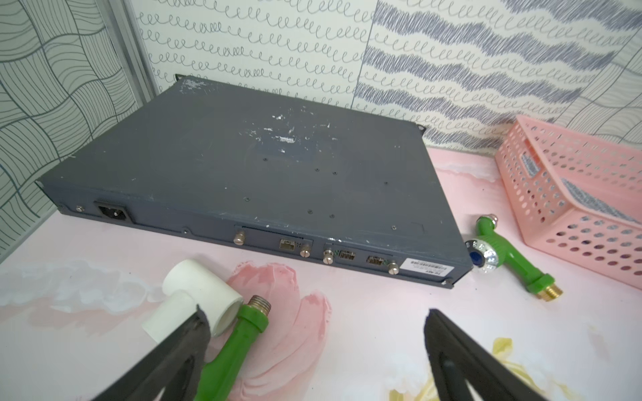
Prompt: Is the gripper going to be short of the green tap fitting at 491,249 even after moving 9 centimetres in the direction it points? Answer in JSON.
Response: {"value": true}

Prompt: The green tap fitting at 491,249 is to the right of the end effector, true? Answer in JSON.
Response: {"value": true}

